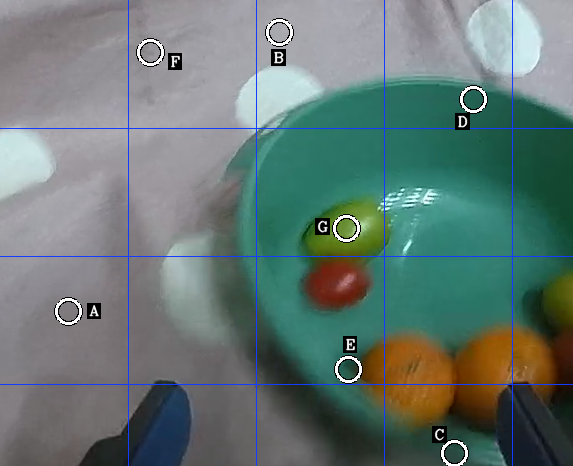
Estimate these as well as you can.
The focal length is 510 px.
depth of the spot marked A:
24.8 centimeters
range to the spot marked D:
26.0 centimeters
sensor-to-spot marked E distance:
22.6 centimeters
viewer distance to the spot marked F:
33.7 centimeters
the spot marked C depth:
12.8 centimeters
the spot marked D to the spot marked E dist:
15.9 centimeters
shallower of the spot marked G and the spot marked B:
the spot marked G
